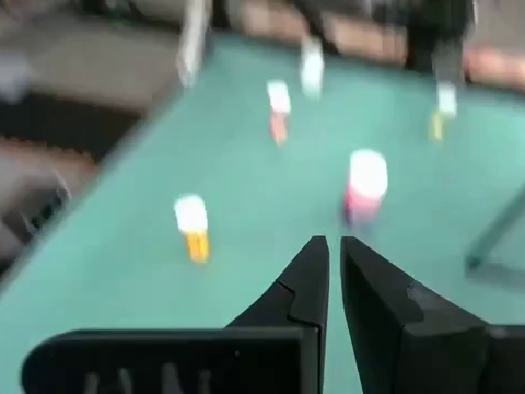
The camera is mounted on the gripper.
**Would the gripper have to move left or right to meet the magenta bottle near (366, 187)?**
Right.

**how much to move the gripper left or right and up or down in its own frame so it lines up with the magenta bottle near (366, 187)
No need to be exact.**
Right by 49 millimetres, down by 61 millimetres.

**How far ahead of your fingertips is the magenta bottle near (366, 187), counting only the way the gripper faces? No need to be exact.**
239 millimetres.

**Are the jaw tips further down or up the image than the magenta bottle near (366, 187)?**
Down.

